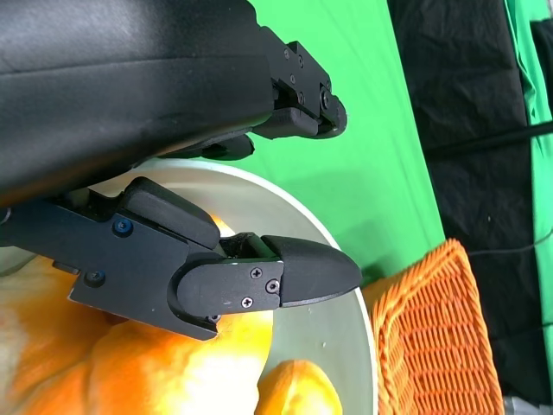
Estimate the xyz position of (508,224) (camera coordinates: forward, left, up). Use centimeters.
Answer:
(69.7, -47.1, -3.3)

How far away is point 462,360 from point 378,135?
265 mm

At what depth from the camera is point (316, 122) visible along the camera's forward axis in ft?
0.50

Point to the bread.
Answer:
(173, 372)

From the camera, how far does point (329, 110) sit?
156 millimetres

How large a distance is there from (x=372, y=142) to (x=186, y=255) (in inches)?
13.82

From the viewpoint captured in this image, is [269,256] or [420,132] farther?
[420,132]

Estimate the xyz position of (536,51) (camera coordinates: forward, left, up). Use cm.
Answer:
(71.0, -53.9, 33.3)

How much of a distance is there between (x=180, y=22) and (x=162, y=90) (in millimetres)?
17

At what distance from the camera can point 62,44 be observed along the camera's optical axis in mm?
60

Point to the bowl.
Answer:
(328, 320)

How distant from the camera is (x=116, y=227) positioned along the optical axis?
88 millimetres

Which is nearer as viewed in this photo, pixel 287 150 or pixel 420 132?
pixel 287 150

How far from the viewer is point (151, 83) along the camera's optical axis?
0.07 meters

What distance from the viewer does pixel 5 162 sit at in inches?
2.27

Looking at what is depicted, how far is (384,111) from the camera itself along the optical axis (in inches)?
17.25

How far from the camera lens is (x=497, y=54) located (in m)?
0.62

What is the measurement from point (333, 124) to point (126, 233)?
0.11 m

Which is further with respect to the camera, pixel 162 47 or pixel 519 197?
pixel 519 197
